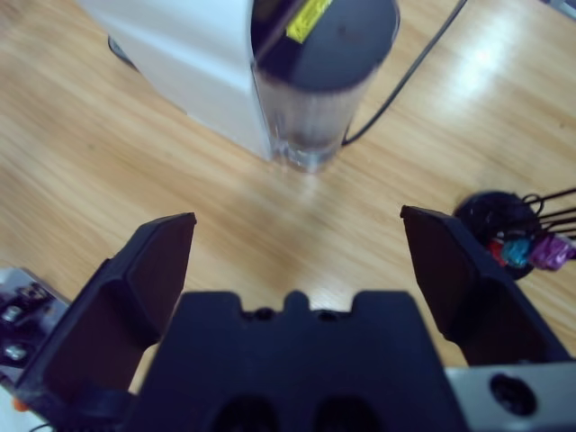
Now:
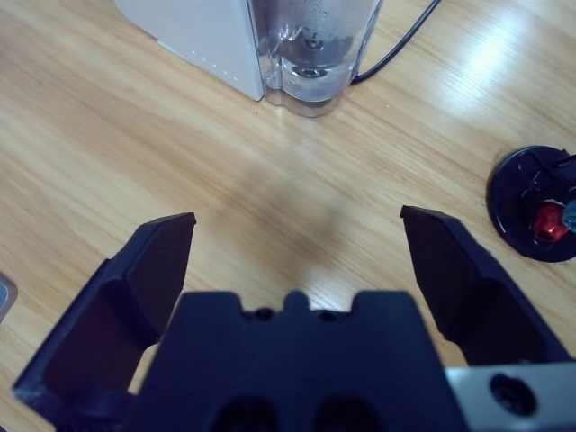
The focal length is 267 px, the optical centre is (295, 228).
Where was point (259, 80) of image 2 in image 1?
[269, 147]
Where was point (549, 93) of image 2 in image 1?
[504, 144]
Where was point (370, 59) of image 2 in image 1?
[356, 125]
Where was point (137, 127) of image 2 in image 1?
[176, 183]
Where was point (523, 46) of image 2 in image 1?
[483, 104]
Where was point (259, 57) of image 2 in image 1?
[271, 139]
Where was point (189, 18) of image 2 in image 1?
[218, 112]
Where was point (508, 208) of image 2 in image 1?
hidden
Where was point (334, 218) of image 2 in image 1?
[330, 251]
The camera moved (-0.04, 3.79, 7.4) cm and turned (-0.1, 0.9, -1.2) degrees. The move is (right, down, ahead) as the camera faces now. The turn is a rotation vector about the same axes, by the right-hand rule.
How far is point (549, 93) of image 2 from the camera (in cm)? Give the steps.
In image 1: (504, 144)
Lens distortion: too large to triangulate
Depth by eye ~ 26.8 cm
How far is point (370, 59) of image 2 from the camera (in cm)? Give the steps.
In image 1: (356, 125)
Lens distortion: small
Without the rotation = (356, 125) rotated by (0.1, -0.9, 1.2) degrees = (354, 126)
Disparity in y = 126 - 59 = 67 px
Pixels from centre = 126 - 228 = -102 px
Depth = (focal length * move down - pixels from centre * move ahead) / disparity = (267 * 3.79 - (-102) * 7.4) / 67 = (1011.93 - (-754.8)) / 67 = 1766.73 / 67 = 26.4 cm
